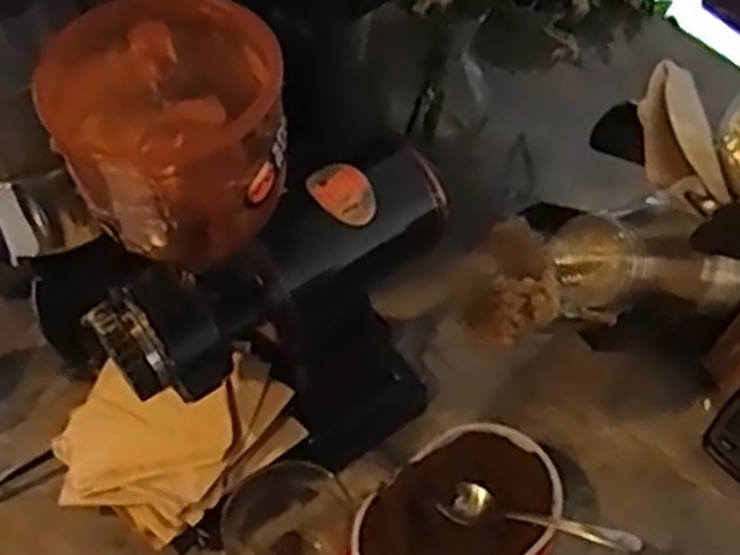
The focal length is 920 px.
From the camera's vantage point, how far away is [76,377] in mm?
709

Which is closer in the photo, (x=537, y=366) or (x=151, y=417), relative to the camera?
(x=151, y=417)

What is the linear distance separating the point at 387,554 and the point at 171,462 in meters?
0.155

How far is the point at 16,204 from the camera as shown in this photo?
0.544 meters

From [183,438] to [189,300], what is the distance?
5.88 inches

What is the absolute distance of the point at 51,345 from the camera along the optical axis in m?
0.726

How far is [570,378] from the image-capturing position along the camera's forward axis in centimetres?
76.2

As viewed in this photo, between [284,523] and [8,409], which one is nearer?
[284,523]

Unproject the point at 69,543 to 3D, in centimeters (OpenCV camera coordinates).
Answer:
(-20.9, 18.5, 63.8)

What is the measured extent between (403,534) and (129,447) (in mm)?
192

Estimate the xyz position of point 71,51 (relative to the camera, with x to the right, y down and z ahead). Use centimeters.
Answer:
(-13.1, -9.9, 40.5)

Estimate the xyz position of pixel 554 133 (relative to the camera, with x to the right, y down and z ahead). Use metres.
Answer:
(0.200, -0.156, 0.999)

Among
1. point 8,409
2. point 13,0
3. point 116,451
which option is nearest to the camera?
point 13,0

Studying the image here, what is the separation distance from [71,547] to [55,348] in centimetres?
16.3

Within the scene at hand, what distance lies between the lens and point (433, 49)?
781 mm

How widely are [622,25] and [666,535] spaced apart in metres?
0.564

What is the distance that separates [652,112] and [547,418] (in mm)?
236

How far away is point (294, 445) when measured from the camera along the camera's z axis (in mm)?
642

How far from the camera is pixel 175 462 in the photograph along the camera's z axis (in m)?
0.606

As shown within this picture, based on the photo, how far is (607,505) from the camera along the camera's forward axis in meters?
0.639

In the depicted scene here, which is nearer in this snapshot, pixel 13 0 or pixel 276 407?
pixel 13 0

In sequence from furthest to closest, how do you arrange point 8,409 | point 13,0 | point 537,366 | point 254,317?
1. point 537,366
2. point 8,409
3. point 254,317
4. point 13,0

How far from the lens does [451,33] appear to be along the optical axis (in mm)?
771
